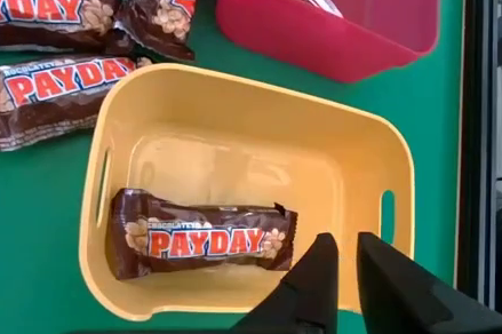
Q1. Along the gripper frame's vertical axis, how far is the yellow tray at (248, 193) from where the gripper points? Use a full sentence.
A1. For the arm to point straight at the yellow tray at (248, 193), its up/down shift in gripper coordinates is 0.023m down.

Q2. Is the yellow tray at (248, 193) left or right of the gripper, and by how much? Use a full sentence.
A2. I need to move sideways to line up with the yellow tray, and the move is 0.044m left.

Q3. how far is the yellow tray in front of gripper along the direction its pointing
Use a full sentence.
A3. The forward distance from the fingertips along the gripper's axis to the yellow tray is 0.111m.

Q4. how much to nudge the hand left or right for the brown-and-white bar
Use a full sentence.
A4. The side offset from the fingertips to the brown-and-white bar works out to 0.061m left.

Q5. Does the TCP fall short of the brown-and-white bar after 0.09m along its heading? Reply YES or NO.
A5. NO

